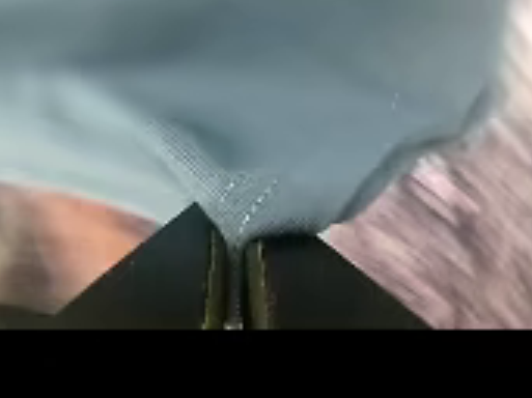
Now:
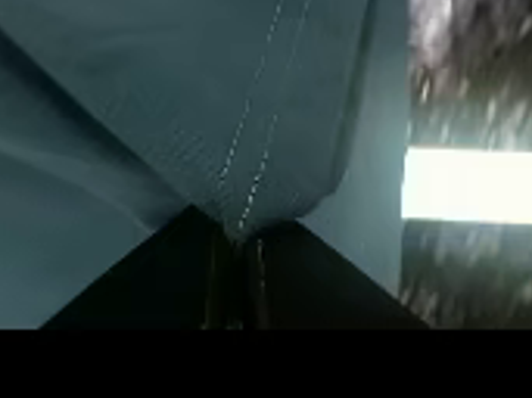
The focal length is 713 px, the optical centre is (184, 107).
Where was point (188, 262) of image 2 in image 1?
on the gripper
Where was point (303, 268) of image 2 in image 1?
on the gripper
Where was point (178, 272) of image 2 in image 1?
on the gripper
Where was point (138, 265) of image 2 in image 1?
on the gripper
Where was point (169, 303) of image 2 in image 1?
on the gripper
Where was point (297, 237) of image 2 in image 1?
on the gripper
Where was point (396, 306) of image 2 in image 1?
on the gripper
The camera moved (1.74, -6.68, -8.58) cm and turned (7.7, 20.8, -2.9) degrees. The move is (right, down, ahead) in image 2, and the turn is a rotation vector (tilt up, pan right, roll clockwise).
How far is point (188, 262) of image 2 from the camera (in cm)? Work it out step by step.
In image 1: it moves with the camera, so can't triangulate
Depth by eye ≈ 11.9 cm
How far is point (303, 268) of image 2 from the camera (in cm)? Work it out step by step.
In image 1: it moves with the camera, so can't triangulate
Depth by eye ≈ 11.9 cm
